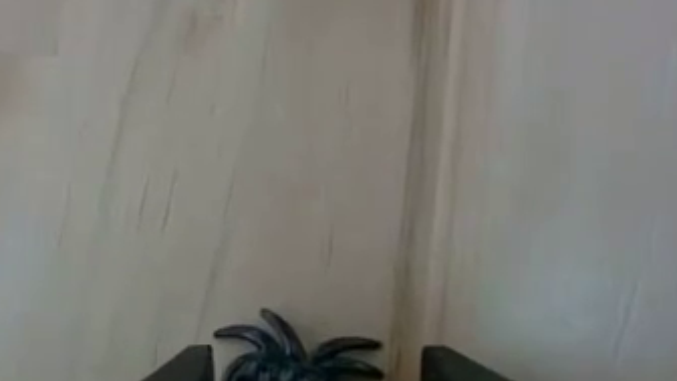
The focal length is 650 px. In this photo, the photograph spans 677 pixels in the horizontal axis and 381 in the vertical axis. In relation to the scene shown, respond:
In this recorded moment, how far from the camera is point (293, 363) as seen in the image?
110mm

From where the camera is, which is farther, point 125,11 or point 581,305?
point 125,11

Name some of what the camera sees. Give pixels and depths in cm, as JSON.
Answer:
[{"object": "wooden tabletop", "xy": [15, 196], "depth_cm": 12.6}]

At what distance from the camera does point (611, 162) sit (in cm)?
11.7

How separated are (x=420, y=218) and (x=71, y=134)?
2.79 inches

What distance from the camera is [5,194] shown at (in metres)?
0.126

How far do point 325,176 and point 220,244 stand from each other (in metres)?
0.023

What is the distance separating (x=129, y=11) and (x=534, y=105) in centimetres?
8.1

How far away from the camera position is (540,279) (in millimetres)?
113

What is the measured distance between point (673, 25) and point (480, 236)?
0.161 ft

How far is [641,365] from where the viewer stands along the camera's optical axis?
0.108m

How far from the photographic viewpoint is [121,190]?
124mm

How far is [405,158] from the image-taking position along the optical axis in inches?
4.75

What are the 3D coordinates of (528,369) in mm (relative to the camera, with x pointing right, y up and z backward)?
(31, -30, -109)

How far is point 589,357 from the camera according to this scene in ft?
0.358

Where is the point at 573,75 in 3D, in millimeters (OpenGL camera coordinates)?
(40, 20, -122)
